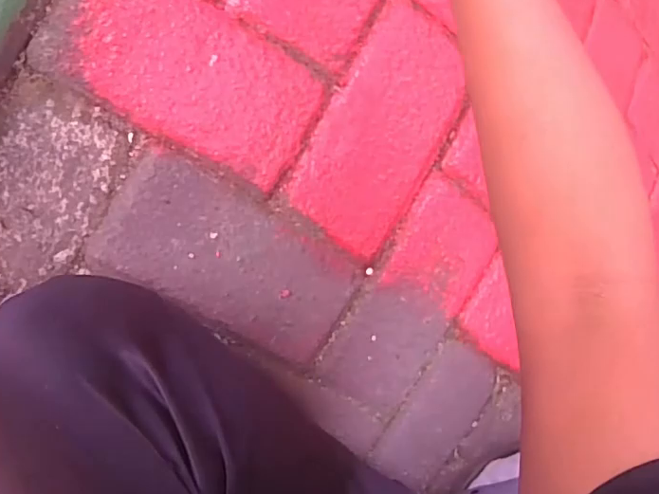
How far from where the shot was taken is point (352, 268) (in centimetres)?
48.4

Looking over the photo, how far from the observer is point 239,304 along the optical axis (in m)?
0.45

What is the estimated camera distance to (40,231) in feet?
1.25

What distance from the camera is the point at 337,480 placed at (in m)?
0.42

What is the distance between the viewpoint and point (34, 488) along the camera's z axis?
0.877ft

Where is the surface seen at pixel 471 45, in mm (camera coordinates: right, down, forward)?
(80, -104, 292)

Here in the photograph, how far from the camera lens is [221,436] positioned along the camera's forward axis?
32.5 cm

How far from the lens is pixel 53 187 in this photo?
37.8 centimetres

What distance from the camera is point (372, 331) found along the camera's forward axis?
0.51 metres

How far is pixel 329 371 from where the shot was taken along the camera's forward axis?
49.6 centimetres

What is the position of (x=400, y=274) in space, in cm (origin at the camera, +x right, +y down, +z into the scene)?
(6.2, 2.3, 50.5)
